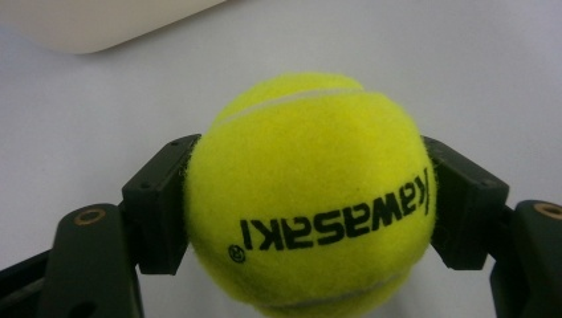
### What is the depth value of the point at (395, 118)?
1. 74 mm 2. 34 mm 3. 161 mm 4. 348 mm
1.

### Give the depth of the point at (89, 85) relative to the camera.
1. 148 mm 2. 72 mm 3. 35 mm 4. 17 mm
1.

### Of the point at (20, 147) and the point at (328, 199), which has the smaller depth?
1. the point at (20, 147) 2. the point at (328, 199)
2.

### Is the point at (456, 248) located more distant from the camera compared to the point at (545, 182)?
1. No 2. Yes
1.

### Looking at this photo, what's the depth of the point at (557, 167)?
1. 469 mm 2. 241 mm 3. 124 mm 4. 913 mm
3.

